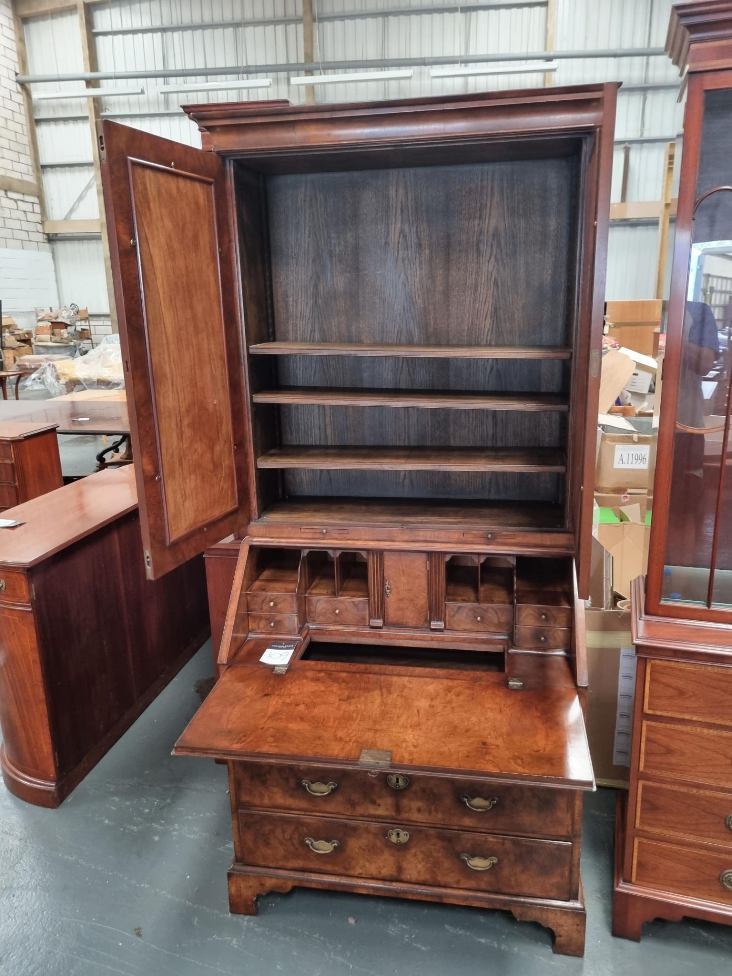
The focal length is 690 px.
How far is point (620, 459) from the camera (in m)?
2.412
